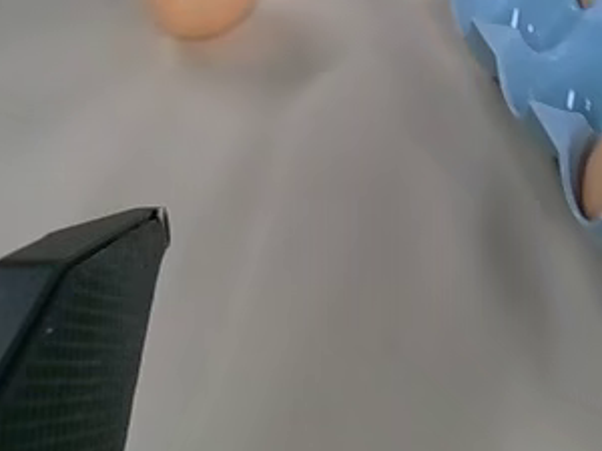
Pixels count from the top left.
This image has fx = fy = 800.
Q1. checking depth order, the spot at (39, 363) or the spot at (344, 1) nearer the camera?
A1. The spot at (39, 363).

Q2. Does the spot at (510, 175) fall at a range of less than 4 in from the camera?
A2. No.

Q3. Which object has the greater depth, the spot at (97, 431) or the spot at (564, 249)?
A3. The spot at (564, 249).

